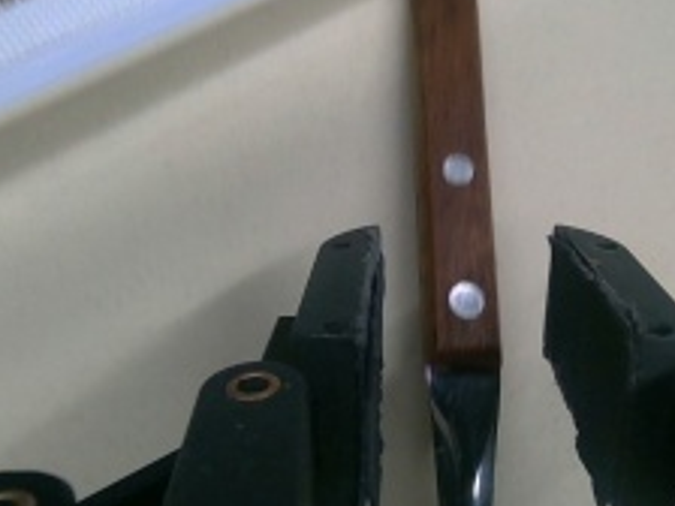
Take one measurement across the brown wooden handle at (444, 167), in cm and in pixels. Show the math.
Physical size ≈ 1.3 cm
Edges: (420, 169), (486, 165)
Size in the image = √((486 − 420)² + (169 − 165)²) = 66 px
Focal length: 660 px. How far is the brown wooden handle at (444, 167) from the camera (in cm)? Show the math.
Depth = focal length × physical size ÷ size in the image = 660 × 1.3 ÷ 66 = 13.0 cm
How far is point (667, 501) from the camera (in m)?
0.078
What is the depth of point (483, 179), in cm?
12.7
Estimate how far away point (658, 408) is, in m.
0.074
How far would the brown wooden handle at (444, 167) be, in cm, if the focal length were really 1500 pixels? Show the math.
Depth = focal length × physical size ÷ size in the image = 1500 × 1.3 ÷ 66 = 29.5 cm
